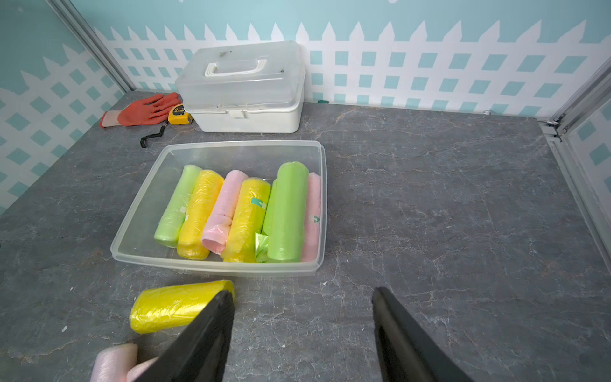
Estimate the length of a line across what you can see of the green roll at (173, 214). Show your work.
True size ≈ 14.5 cm
Endpoints: (164, 245), (190, 164)
Apparent size = √((190 - 164)² + (245 - 164)²) = 85 px
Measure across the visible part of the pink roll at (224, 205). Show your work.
True size ≈ 14.3 cm
Endpoints: (210, 250), (236, 170)
Apparent size = √((236 - 210)² + (250 - 170)²) = 84 px
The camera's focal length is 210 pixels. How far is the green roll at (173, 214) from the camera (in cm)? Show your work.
Distance = focal length × true size / apparent size = 210 × 14.5 / 85 = 35.8 cm
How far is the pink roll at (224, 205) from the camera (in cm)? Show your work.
Distance = focal length × true size / apparent size = 210 × 14.3 / 84 = 35.8 cm
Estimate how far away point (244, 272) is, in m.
0.267
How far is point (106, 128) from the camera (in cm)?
61.3
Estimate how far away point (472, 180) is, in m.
0.398
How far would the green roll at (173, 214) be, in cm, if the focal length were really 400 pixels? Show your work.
Distance = focal length × true size / apparent size = 400 × 14.5 / 85 = 68.2 cm
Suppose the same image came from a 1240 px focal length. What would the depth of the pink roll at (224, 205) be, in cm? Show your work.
Distance = focal length × true size / apparent size = 1240 × 14.3 / 84 = 211.1 cm
